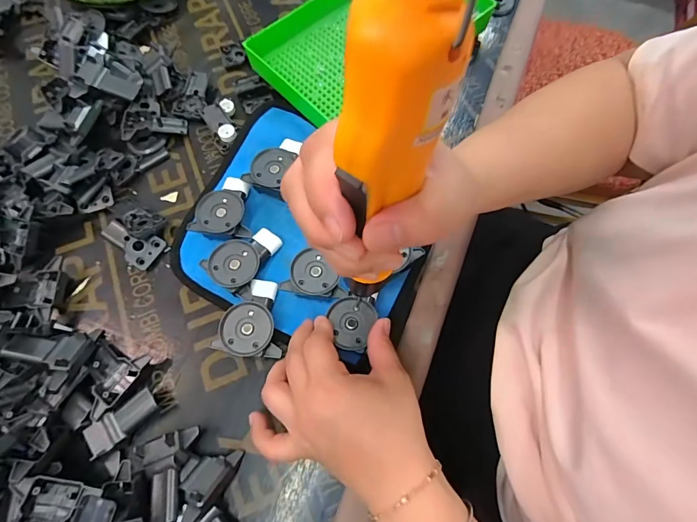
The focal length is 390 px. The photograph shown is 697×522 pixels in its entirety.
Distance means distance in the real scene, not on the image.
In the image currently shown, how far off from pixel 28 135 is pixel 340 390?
39.9 cm

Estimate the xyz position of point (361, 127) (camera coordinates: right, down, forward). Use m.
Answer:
(0.004, -0.042, 0.121)

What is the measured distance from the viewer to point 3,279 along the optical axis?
34.5cm

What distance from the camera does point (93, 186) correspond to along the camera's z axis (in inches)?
14.91

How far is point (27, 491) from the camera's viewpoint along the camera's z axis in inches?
10.79

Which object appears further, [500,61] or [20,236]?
[500,61]

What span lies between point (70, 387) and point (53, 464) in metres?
0.054

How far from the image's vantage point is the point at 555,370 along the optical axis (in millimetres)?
270

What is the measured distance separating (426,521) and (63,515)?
0.808 feet

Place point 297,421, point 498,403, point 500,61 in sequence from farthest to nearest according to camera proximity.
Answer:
point 500,61 → point 498,403 → point 297,421

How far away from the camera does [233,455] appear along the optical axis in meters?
0.311

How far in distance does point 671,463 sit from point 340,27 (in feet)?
1.561

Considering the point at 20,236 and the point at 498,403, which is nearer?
the point at 498,403

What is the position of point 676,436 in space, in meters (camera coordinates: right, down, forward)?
(0.154, 0.082, 0.189)

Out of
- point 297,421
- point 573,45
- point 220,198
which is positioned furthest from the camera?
point 573,45

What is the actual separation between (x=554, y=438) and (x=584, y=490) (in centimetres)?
3.2

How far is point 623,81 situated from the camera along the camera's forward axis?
268mm

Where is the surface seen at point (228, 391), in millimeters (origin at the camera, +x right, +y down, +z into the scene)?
(-99, 107, 330)

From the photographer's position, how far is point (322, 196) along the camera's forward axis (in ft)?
0.513

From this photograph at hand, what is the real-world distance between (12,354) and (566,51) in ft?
3.259

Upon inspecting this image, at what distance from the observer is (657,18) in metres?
1.395

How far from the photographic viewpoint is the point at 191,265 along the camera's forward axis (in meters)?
0.356

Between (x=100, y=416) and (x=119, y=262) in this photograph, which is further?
(x=119, y=262)
